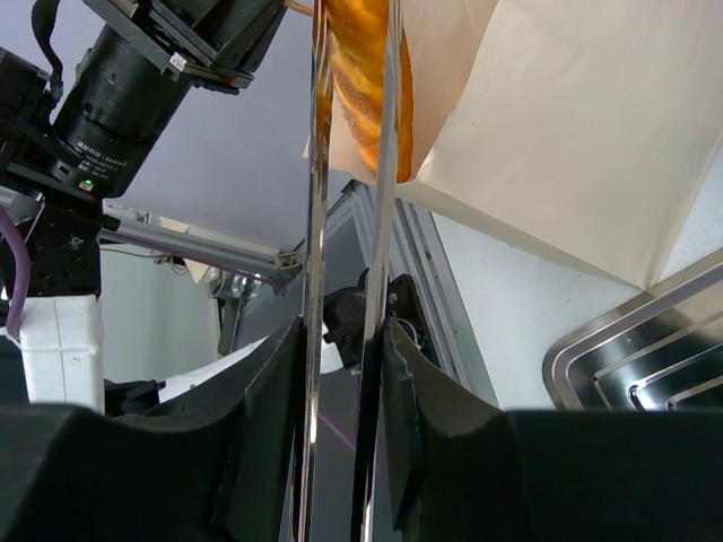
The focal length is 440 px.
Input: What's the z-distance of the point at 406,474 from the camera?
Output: Its depth is about 0.068 meters.
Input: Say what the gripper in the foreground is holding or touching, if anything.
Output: a golden-brown piece of bread
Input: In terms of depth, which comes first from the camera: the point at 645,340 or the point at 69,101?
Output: The point at 69,101, I think.
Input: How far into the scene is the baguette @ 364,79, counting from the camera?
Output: It's roughly 0.160 meters from the lens.
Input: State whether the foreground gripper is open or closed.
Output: The gripper is mostly closed, with its two long metal fingers close together.
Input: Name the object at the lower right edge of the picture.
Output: a shiny metal tray
